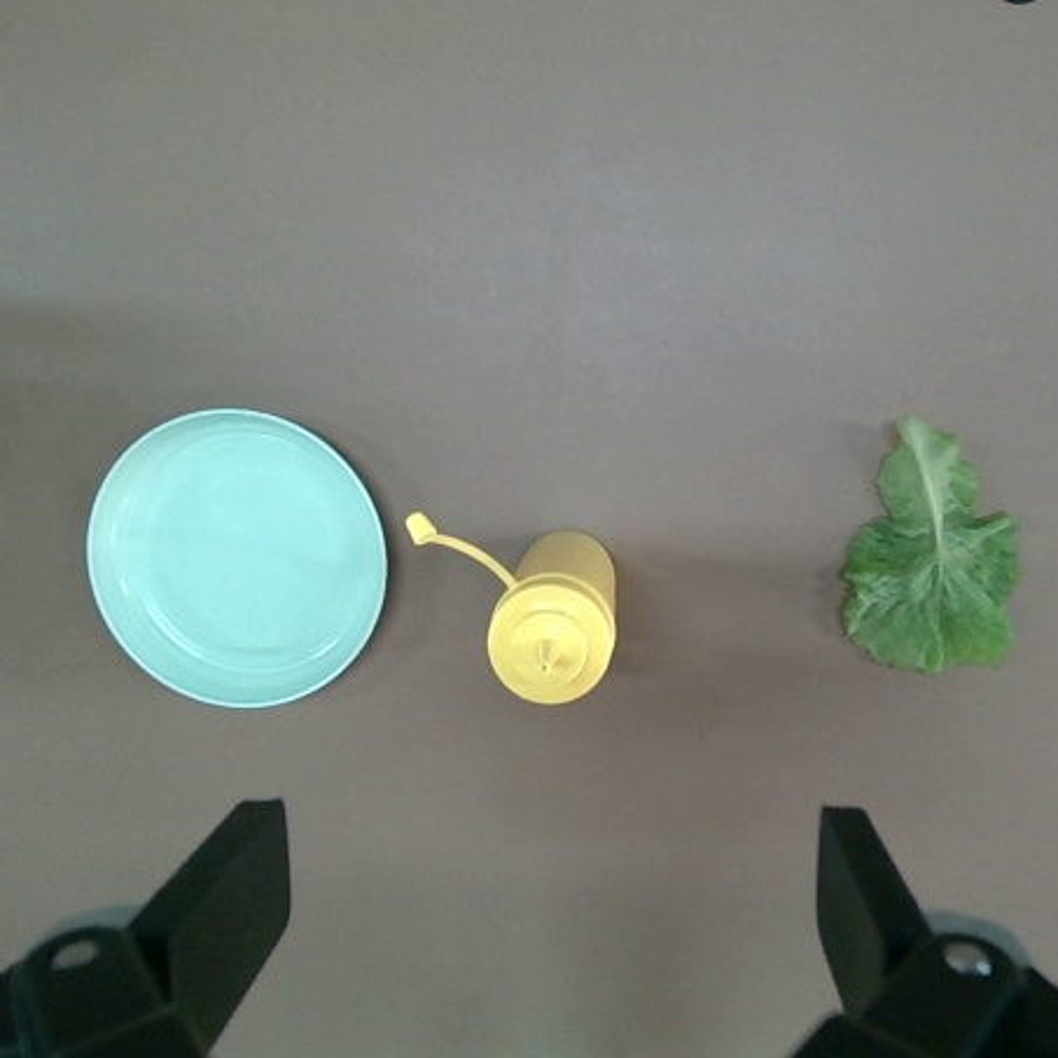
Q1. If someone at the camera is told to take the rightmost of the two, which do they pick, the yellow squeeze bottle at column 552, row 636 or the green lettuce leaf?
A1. the green lettuce leaf

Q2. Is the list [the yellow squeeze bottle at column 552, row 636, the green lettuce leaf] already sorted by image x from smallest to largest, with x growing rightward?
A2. yes

